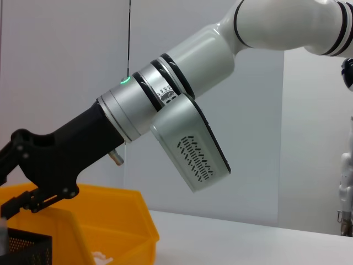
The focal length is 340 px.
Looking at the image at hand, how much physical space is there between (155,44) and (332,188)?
5.565 feet

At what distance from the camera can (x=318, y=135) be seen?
2.08 meters

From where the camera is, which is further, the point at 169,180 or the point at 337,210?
the point at 337,210

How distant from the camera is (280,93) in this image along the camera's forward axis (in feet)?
2.53

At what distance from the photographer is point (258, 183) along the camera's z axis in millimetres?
784

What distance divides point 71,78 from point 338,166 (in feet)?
6.12

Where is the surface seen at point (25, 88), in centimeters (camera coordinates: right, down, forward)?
(-25.2, -7.7, 57.8)

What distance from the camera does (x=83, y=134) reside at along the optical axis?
0.32 m

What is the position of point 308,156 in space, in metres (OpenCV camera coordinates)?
(0.844, 0.141, 2.106)

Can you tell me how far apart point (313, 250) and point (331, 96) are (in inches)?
65.89

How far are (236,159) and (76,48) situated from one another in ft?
1.42

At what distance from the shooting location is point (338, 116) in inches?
80.71

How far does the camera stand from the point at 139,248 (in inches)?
16.53

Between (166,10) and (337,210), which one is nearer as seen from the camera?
(166,10)

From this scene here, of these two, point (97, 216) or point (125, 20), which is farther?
point (125, 20)

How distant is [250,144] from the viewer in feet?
2.59

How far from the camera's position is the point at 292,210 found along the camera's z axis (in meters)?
2.14

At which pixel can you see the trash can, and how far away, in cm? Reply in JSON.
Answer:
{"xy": [110, 220], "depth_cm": 48.6}
